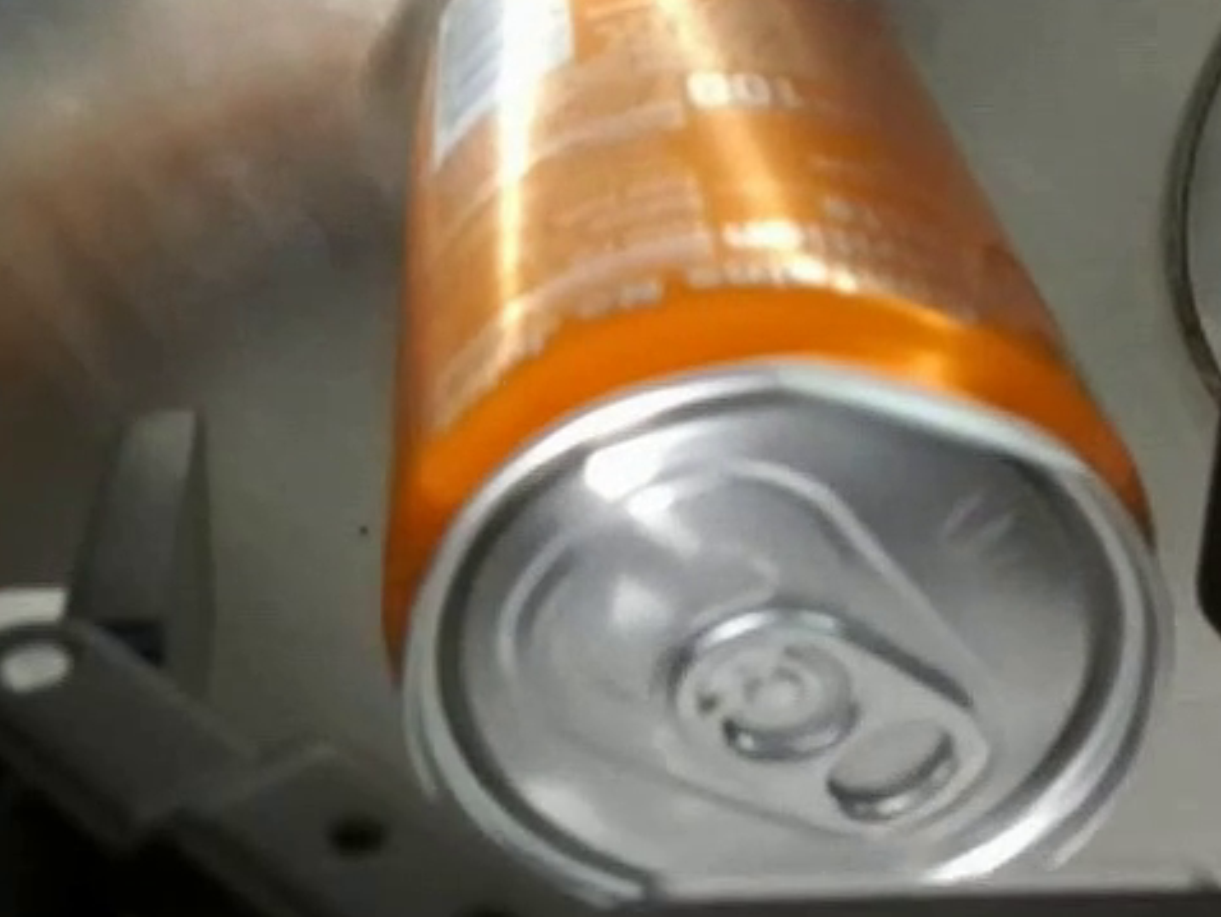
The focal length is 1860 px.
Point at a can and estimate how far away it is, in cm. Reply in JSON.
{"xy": [777, 606], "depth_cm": 13.1}
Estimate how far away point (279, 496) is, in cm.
24.9
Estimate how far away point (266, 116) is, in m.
0.226
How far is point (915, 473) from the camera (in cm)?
12.6
